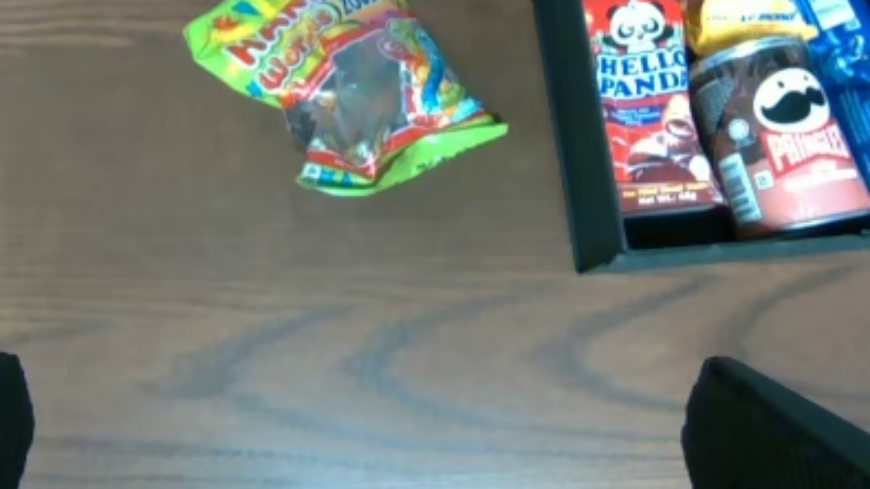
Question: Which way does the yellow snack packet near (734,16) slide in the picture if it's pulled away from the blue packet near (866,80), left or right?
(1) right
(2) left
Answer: 2

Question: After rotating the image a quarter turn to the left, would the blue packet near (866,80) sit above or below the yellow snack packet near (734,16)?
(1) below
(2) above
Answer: 2

